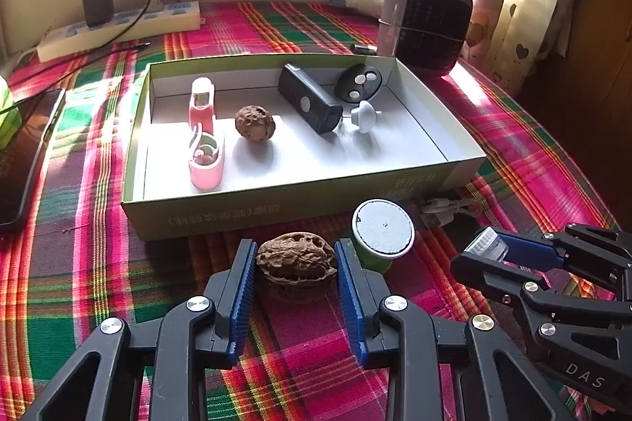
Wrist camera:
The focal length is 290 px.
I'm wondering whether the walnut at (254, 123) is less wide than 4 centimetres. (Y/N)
Y

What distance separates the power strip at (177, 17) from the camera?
33.6 centimetres

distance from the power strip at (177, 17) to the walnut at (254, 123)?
26.3 centimetres

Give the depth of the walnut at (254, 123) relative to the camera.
19.4 centimetres

